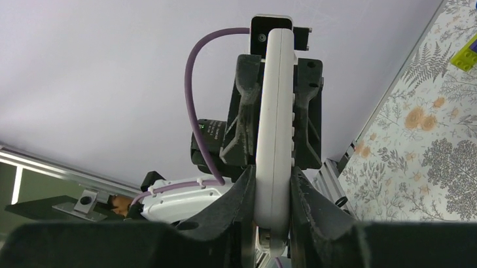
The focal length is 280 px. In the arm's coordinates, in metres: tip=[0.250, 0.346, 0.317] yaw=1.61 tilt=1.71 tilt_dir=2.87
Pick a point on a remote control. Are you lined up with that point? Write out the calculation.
Remote control: at (276, 120)
Going straight down, the gripper lands: right of the image
Gap right in the image ≈ 0.026 m (measured parallel to the ground, though from here the point appears left of the landing spot)
Gap up in the image ≈ 0.004 m
Image right, in the arm's axes = (cos(yaw), sin(yaw)) = (cos(1.61), sin(1.61)) = (-0.039, 0.999)
Image up, in the arm's axes = (-sin(yaw), cos(yaw)) = (-0.999, -0.039)
Move = gap right × image right + gap up × image up = 0.026 × (-0.039, 0.999) + 0.004 × (-0.999, -0.039) = (-0.005, 0.026) m
Target = tip + move = (0.250, 0.346) + (-0.005, 0.026) = (0.245, 0.372) m
Length of the move = √((-0.005)² + 0.026²) = 0.026 m
Lined up (within 0.02 m)? 0.026 ≥ 0.02, so no
